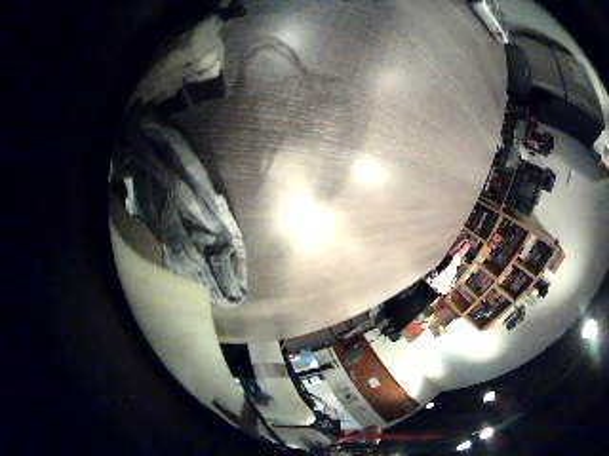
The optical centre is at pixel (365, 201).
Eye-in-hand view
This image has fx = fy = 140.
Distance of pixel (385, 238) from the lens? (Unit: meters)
0.181
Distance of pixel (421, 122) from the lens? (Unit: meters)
0.129
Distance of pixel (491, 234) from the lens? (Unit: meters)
1.268
